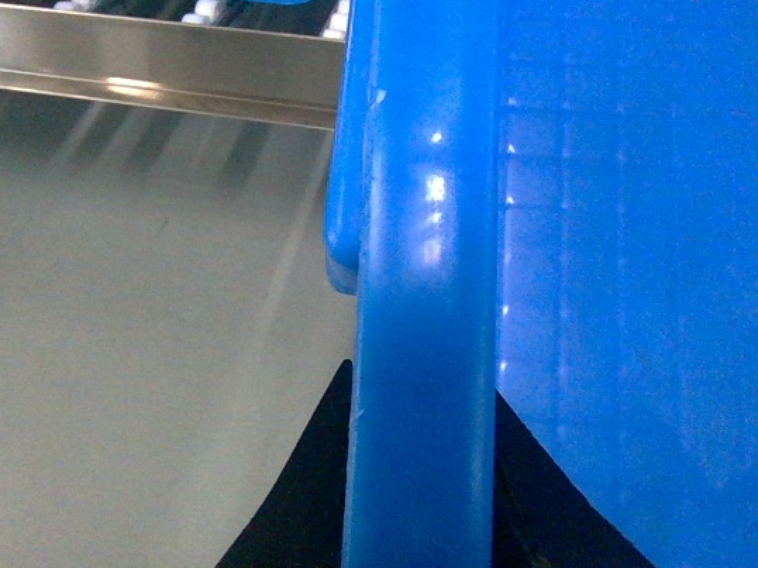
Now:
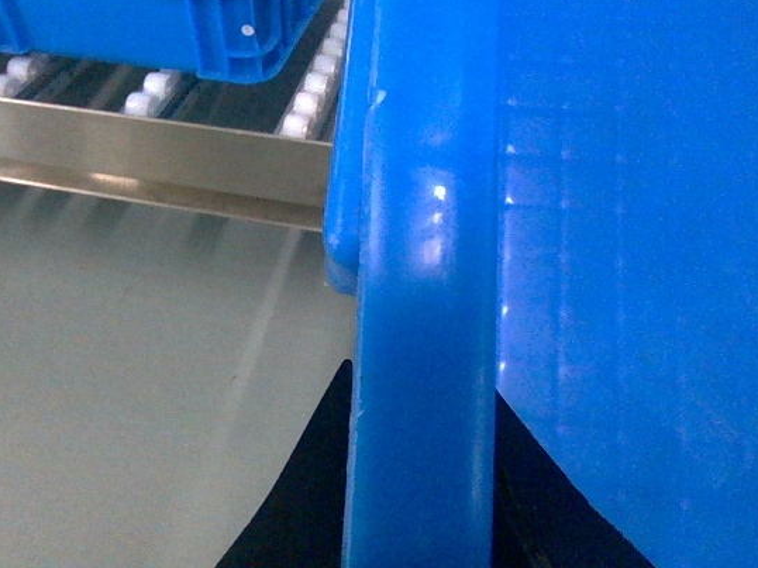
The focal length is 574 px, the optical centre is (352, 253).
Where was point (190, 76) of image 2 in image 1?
[237, 1]
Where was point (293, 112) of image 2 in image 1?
[328, 29]
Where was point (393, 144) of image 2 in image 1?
moved
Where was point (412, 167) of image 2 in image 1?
moved
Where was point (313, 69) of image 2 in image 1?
out of view
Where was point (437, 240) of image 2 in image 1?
moved
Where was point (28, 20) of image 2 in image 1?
out of view
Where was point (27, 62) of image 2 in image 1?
out of view
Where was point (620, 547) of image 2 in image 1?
on the gripper
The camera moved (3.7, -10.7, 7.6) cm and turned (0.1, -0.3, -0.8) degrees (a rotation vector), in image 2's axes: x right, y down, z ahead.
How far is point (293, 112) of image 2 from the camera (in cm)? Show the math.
In image 1: (328, 29)
Lens distortion: small
Without the rotation = (328, 29) rotated by (-0.1, 0.3, 0.8) degrees = (334, 30)
Disparity in y = 30 − 112 = -82 px
Pixels from centre = 30 − 253 = -223 px
Depth = (focal length × move down − pixels from centre × move ahead) ÷ disparity = (574 × (-10.7) − (-223) × 7.6) ÷ (-82) = (-6141.8 − (-1694.8)) ÷ (-82) = -4447 ÷ (-82) = 54.2 cm
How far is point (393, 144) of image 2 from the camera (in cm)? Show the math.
In image 1: it moved, so can't triangulate
Estimated depth ≈ 7.0 cm
